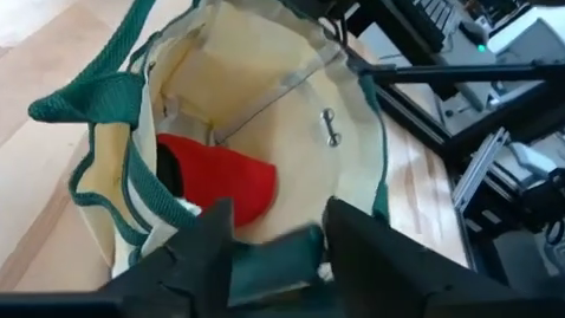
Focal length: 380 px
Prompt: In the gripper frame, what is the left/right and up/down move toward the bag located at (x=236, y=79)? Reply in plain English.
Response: Move 1.8 centimeters to the left and 0.4 centimeters up.

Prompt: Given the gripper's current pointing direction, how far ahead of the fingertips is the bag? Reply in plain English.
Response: Roughly 19.6 centimeters ahead of the tips.

